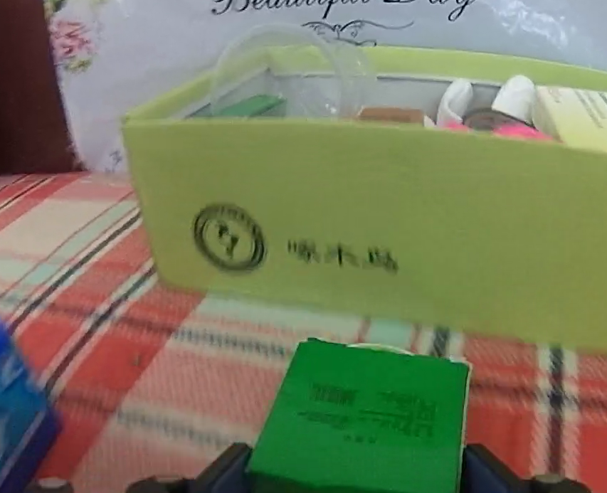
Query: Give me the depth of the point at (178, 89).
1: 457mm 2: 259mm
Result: 2
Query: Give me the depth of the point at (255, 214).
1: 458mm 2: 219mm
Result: 2
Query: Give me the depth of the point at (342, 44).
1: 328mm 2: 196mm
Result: 1
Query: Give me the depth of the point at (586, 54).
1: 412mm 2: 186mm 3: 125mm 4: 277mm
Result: 4
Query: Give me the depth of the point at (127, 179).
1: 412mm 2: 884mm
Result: 1
